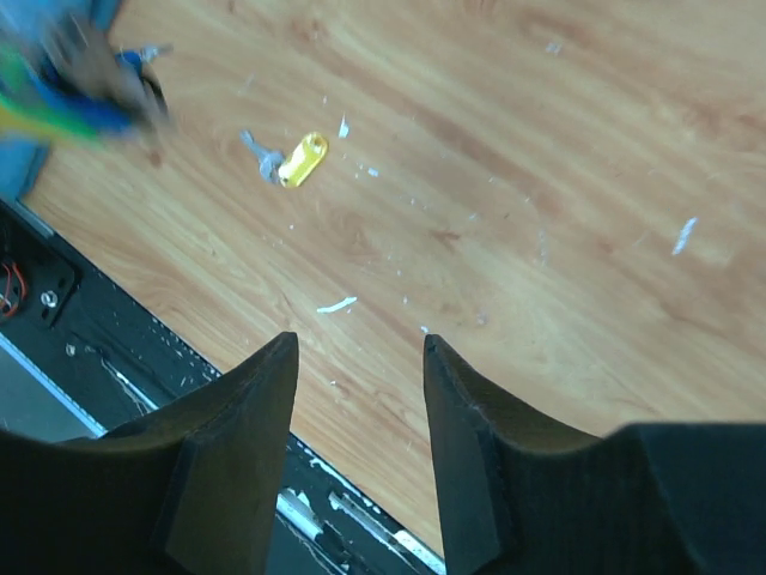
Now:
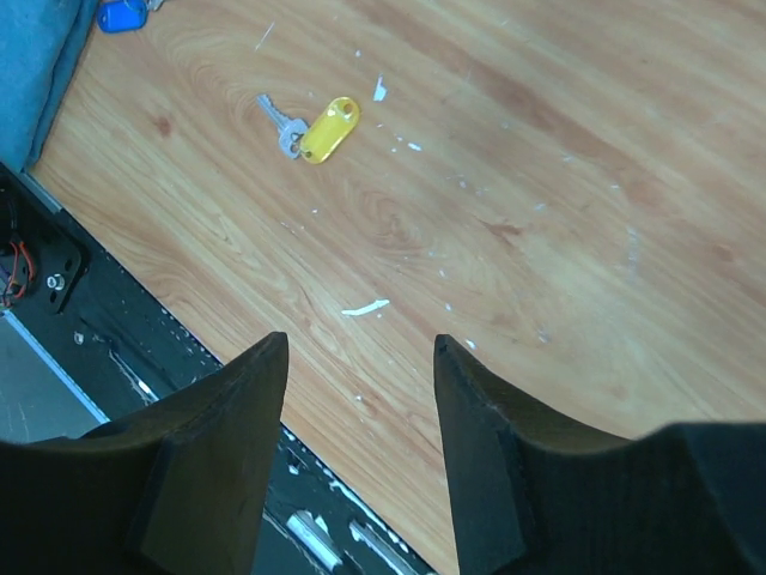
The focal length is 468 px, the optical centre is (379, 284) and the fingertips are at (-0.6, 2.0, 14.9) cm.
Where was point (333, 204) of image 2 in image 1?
[307, 220]
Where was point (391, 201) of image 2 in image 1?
[356, 217]
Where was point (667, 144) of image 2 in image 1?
[562, 168]
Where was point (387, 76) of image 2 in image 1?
[349, 117]
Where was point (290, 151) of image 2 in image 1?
[269, 178]
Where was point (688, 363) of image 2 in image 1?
[589, 332]
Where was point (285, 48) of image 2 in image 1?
[263, 94]
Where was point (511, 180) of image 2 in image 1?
[450, 197]
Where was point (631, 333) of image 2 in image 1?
[546, 311]
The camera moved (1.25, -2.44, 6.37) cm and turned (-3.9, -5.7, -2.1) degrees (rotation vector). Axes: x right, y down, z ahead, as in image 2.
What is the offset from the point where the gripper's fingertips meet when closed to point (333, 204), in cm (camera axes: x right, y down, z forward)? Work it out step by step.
Match in image 1: (307, 220)
Lens distortion: small
Corrected for the turn = (307, 220) rotated by (3.9, 5.7, 2.1) degrees = (357, 186)
Disparity in x = 357 − 333 = 24 px
Pixels from centre = 357 − 379 = -22 px
Depth = (focal length × move right − pixels from centre × move ahead) / disparity = (468 × 1.25 − (-22) × 6.37) / 24 = (585 − (-140.14)) / 24 = 725.14 / 24 = 30.2 cm
Right of the camera = (x − centre x) × depth / focal length = (333 − 379) × 30.2 / 468 = -3.0 cm
Down from the camera = (y − centre y) × depth / focal length = (204 − 284) × 30.2 / 468 = -5.2 cm
Offset = (right, down, depth) − fingertips = (-3.0, -5.2, 30.2) − (-0.6, 2.0, 14.9) = (-2.4, -7.2, 15.3) cm
Would closing now pinch that exact spot? no
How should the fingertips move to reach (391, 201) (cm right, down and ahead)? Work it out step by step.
Match in image 1: (356, 217)
Lens distortion: small
Corrected for the turn = (356, 217) rotated by (3.9, 5.7, 2.1) degrees = (406, 184)
Disparity in y = 184 − 201 = -17 px
Pixels from centre = 184 − 284 = -100 px
Depth = (focal length × move down − pixels from centre × move ahead) / disparity = (468 × (-2.44) − (-100) × 6.37) / (-17) = (-1141.92 − (-637)) / (-17) = -504.92 / (-17) = 29.7 cm
Right of the camera = (x − centre x) × depth / focal length = (391 − 379) × 29.7 / 468 = 0.8 cm
Down from the camera = (y − centre y) × depth / focal length = (201 − 284) × 29.7 / 468 = -5.3 cm
Offset = (right, down, depth) − fingertips = (0.8, -5.3, 29.7) − (-0.6, 2.0, 14.9) = (1.4, -7.3, 14.8) cm
Would closing now pinch that exact spot? no
